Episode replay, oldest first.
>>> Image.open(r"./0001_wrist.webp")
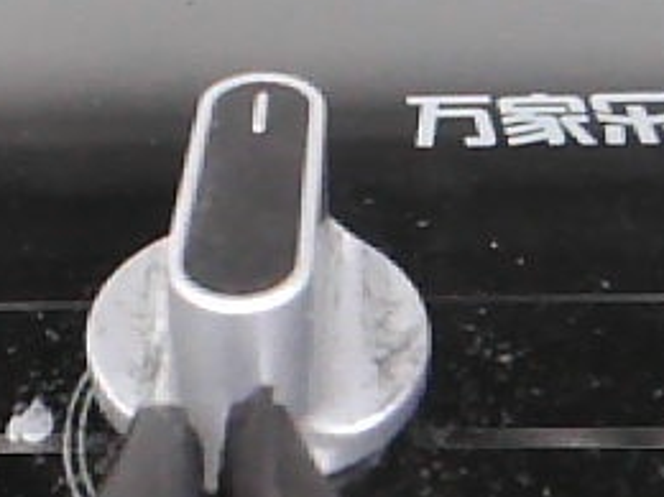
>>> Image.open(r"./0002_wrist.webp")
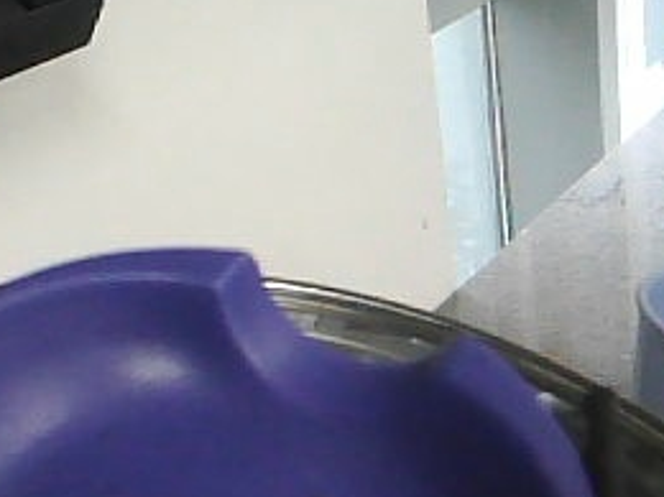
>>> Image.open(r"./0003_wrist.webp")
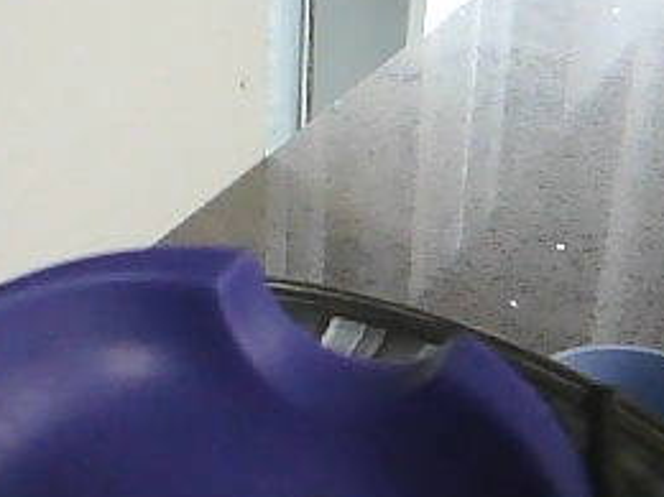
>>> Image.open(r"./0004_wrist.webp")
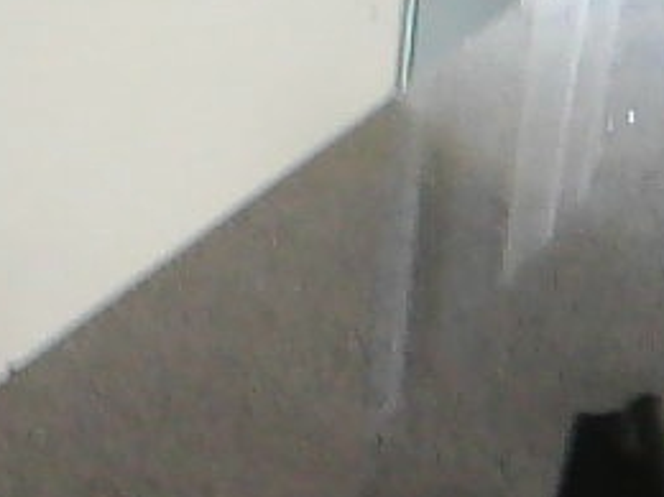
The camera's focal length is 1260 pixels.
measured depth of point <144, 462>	50.9 centimetres
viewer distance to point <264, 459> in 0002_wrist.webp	11.4 centimetres
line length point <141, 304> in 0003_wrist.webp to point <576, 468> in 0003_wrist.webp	4.2 centimetres
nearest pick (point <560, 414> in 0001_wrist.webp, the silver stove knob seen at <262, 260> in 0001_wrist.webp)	the silver stove knob seen at <262, 260> in 0001_wrist.webp
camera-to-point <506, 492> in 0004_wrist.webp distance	51.9 centimetres
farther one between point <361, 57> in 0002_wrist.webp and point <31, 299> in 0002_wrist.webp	point <361, 57> in 0002_wrist.webp
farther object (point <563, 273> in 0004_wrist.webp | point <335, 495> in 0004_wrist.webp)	point <563, 273> in 0004_wrist.webp
